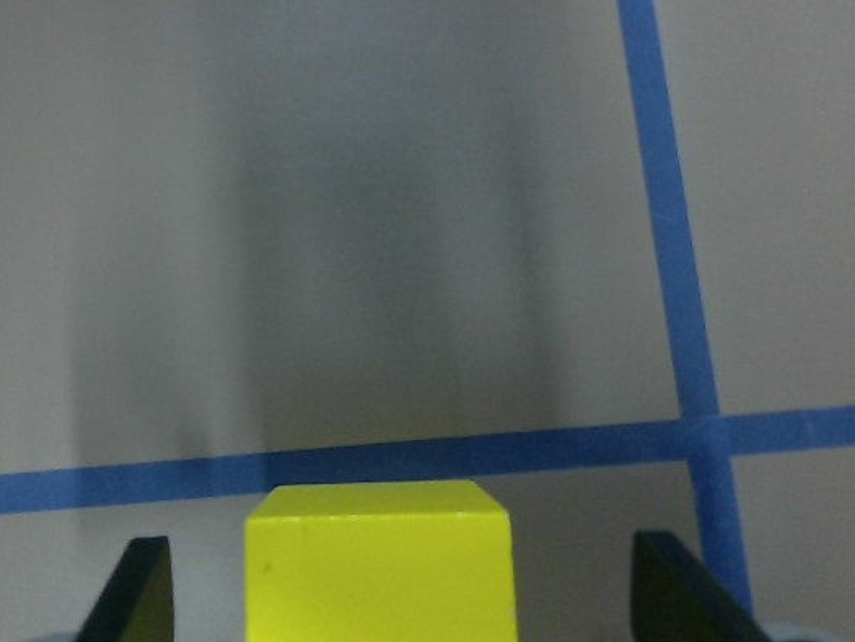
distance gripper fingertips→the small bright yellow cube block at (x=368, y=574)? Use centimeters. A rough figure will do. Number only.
2
